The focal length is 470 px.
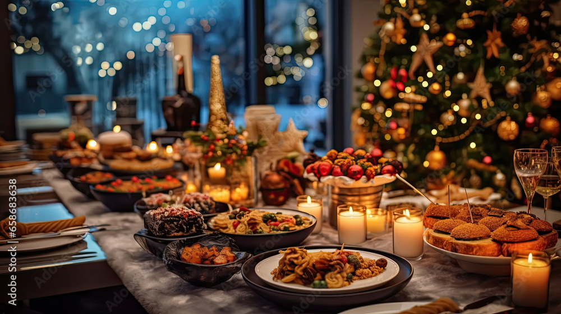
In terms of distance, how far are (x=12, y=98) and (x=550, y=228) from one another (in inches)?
163

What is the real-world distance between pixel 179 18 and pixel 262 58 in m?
0.94

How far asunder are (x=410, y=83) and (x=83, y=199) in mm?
2369

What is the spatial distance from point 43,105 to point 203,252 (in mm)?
3747

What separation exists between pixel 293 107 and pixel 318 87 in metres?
0.38

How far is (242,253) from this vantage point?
1281mm

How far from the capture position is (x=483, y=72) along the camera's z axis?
331 cm

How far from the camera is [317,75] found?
5531mm

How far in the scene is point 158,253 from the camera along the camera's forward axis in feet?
4.59

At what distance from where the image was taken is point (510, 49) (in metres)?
3.34

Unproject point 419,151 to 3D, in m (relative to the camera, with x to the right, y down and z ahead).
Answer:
(1.04, -0.04, 3.55)

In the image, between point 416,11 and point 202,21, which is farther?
point 202,21

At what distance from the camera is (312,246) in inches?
53.2

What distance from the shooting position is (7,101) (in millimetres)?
3998

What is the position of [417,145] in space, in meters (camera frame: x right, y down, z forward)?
(1.03, -0.09, 3.59)

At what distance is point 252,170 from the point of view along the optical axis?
2047 millimetres

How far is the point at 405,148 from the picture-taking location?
3.73 m

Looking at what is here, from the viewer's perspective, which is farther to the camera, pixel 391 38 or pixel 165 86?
pixel 165 86

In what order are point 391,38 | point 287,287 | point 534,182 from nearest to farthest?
point 287,287 → point 534,182 → point 391,38

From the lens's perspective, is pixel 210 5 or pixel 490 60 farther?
pixel 210 5

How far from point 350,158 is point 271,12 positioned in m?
3.96

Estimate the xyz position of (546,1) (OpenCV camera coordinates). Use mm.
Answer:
(1814, -1059, 3236)

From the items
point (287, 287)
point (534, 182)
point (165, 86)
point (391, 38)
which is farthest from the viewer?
point (165, 86)
